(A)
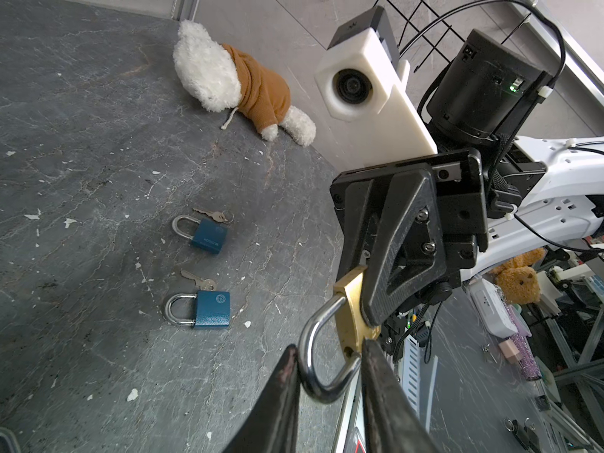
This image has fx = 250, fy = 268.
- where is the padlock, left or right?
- Left.
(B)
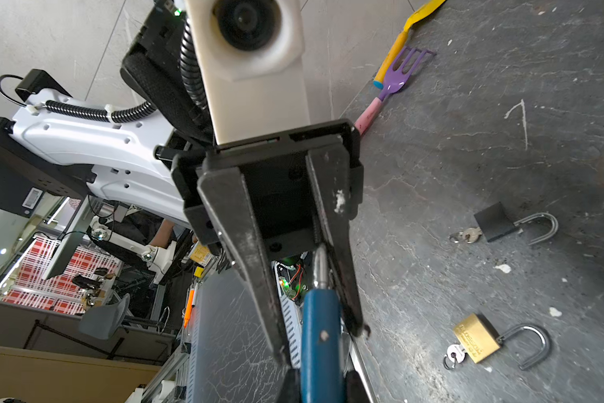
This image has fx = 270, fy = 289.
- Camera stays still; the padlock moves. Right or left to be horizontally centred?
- Left.
